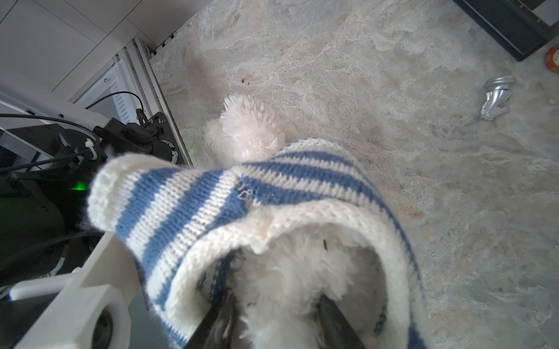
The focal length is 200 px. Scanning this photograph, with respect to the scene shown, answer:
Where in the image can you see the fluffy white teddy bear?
(247, 129)

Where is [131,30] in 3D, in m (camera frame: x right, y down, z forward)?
(-0.337, -0.362, 0.482)

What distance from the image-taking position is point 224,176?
0.237 feet

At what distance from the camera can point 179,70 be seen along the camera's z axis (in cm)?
45.4

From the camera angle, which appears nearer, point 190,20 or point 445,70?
point 445,70

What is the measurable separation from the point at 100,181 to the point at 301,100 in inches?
13.90

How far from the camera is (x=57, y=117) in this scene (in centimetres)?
33.0

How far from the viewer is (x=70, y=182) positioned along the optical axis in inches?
7.23

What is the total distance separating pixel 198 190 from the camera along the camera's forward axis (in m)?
0.071

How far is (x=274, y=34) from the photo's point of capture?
1.282 ft

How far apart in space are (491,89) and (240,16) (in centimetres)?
44.8

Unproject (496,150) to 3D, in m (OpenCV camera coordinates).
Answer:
(0.326, -0.051, 0.282)

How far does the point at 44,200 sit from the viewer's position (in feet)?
0.519

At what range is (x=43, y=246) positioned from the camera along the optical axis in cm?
13.4

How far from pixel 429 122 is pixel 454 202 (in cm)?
11.9

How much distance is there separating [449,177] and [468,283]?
0.478 ft

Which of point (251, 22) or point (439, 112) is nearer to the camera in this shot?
point (439, 112)

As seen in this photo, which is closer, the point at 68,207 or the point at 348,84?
the point at 68,207
